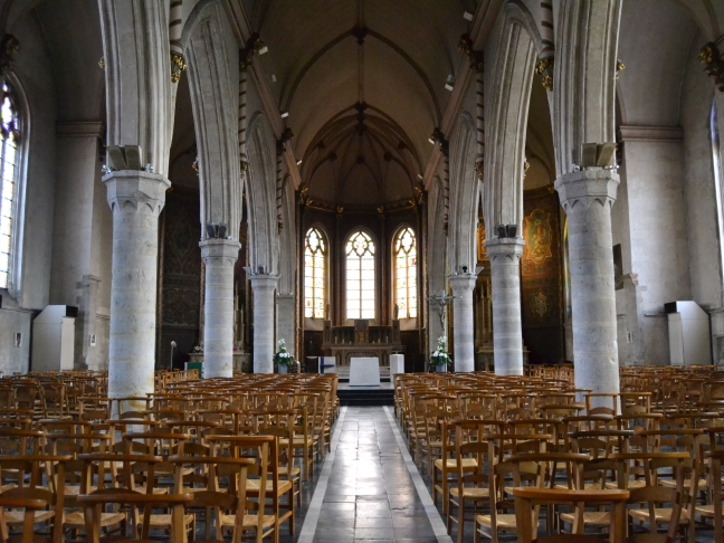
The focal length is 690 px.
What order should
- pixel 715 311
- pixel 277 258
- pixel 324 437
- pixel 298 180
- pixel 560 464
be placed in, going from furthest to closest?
pixel 298 180, pixel 277 258, pixel 715 311, pixel 324 437, pixel 560 464

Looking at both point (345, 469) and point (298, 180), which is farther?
point (298, 180)

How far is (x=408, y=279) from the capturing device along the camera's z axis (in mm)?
38161

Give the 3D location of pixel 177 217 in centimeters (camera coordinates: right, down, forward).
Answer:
(-789, -231, 2950)

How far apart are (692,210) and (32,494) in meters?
22.7

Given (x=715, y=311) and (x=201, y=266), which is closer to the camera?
(x=715, y=311)

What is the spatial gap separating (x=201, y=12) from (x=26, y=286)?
1103 centimetres

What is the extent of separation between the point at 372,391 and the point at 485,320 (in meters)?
12.0

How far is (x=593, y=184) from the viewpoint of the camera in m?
11.4

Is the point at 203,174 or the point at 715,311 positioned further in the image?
the point at 715,311

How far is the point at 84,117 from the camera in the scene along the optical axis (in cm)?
2224

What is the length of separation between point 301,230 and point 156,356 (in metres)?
10.8

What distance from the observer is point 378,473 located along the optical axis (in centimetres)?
844

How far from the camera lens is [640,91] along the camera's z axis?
22.6 metres

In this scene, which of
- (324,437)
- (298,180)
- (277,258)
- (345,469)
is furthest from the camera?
(298,180)

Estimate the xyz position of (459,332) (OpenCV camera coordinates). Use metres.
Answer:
(3.37, 2.10, 23.74)

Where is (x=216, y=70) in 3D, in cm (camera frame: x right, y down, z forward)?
(-360, -495, 1706)

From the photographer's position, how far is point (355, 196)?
39975 millimetres

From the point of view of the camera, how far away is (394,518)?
20.1 feet

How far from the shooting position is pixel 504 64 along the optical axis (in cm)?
1707

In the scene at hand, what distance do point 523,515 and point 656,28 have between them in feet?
74.2

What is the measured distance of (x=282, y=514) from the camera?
6.25 metres

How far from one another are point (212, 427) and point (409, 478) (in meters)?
3.26
